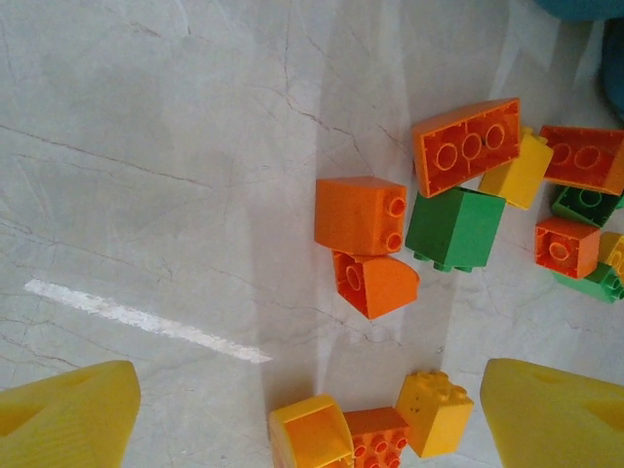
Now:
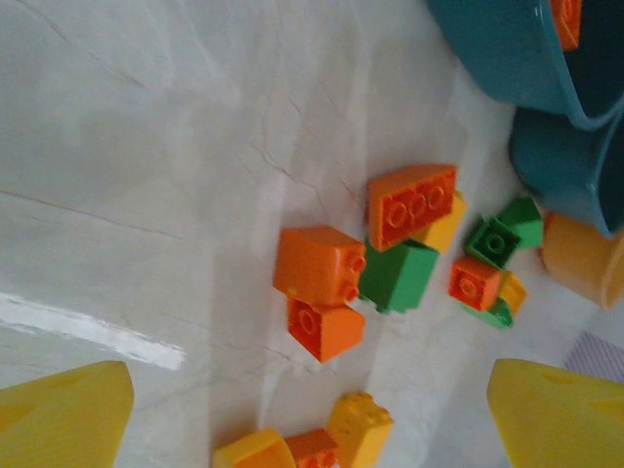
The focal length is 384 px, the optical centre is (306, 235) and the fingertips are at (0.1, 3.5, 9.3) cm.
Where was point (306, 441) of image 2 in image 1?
[371, 416]
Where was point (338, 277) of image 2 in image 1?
[378, 223]
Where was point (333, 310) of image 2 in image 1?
[376, 260]
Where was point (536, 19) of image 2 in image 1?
out of view
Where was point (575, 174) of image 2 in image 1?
out of view
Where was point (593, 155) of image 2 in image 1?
out of view
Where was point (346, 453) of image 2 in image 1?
[418, 434]
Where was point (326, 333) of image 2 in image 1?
[370, 287]
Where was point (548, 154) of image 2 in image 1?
out of view
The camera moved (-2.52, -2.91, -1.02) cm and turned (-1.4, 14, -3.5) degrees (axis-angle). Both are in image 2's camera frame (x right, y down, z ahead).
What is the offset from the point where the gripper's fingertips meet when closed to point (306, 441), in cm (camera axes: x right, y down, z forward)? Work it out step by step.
In image 1: (371, 416)
Lens distortion: small
With the camera's turn undone = (371, 416) rotated by (1.4, -14, 3.5) degrees = (266, 404)
Disparity in x = 266 − 306 = -40 px
Pixels from centre = 266 − 306 = -40 px
Depth = (focal length × move right − pixels from centre × move ahead) / disparity = (384 × (-2.52) − (-40) × (-1.02)) / (-40) = (-967.68 − 40.8) / (-40) = -1008.48 / (-40) = 25.2 cm
Right of the camera = (x − centre x) × depth / focal length = (306 − 306) × 25.2 / 384 = 0.0 cm
Down from the camera = (y − centre y) × depth / focal length = (441 − 235) × 25.2 / 384 = 13.5 cm
Offset = (right, down, depth) − fingertips = (0.0, 13.5, 25.2) − (0.1, 3.5, 9.3) = (-0.1, 10.0, 15.9) cm
Between the fingers? no
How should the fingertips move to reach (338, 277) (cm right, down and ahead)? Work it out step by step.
In image 1: (378, 223)
Lens distortion: small
With the camera's turn undone = (378, 223) rotated by (1.4, -14, 3.5) degrees = (284, 215)
Disparity in y = 215 − 277 = -62 px
Pixels from centre = 215 − 235 = -20 px
Depth = (focal length × move down − pixels from centre × move ahead) / disparity = (384 × (-2.91) − (-20) × (-1.02)) / (-62) = (-1117.44 − 20.4) / (-62) = -1137.84 / (-62) = 18.4 cm
Right of the camera = (x − centre x) × depth / focal length = (338 − 306) × 18.4 / 384 = 1.5 cm
Down from the camera = (y − centre y) × depth / focal length = (277 − 235) × 18.4 / 384 = 2.0 cm
Offset = (right, down, depth) − fingertips = (1.5, 2.0, 18.4) − (0.1, 3.5, 9.3) = (1.4, -1.5, 9.1) cm
Between the fingers? no
